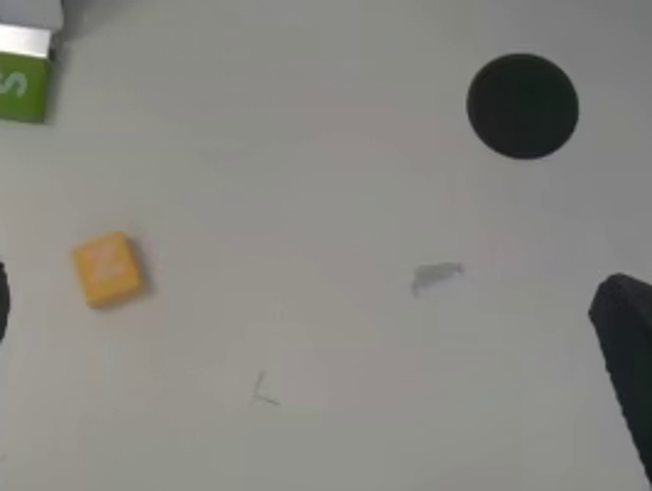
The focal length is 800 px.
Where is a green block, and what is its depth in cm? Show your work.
Position in the image: (15, 74)
Edges: (12, 118), (20, 57)
Apparent size = √((20 − 12)² + (118 − 57)²) = 62 px
Real size ≈ 3.2 cm
Depth = focal length × real size / apparent size = 800 × 3.2 / 62 = 41.3 cm
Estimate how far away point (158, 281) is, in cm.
41.1
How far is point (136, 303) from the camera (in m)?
0.41
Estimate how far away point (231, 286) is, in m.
0.41
